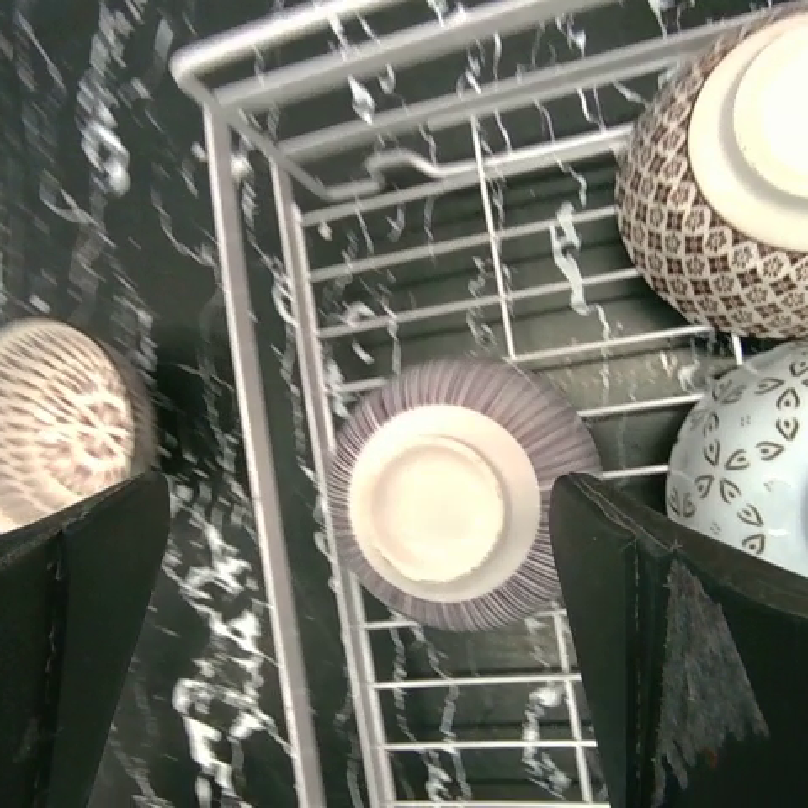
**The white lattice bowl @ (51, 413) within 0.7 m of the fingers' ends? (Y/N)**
Y

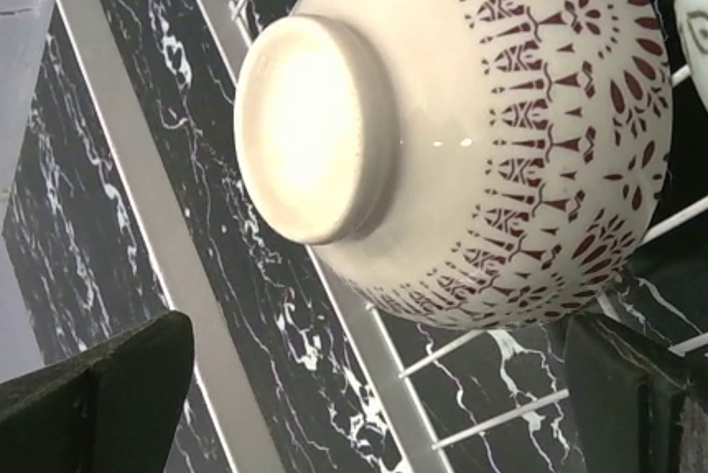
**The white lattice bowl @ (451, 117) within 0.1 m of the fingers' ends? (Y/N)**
Y

